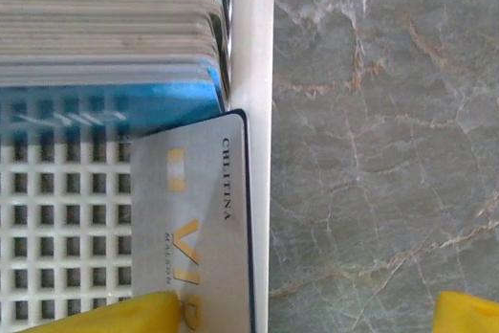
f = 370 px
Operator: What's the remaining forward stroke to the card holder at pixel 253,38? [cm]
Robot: 1.7 centimetres
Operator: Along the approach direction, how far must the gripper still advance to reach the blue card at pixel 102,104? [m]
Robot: 0.006 metres
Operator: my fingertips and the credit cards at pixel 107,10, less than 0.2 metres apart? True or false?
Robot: true
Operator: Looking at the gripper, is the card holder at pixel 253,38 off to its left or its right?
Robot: left
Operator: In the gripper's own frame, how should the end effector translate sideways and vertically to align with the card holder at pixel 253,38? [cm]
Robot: 1.2 centimetres left, 6.2 centimetres up
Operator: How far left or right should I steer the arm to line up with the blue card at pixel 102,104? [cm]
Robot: 4.2 centimetres left
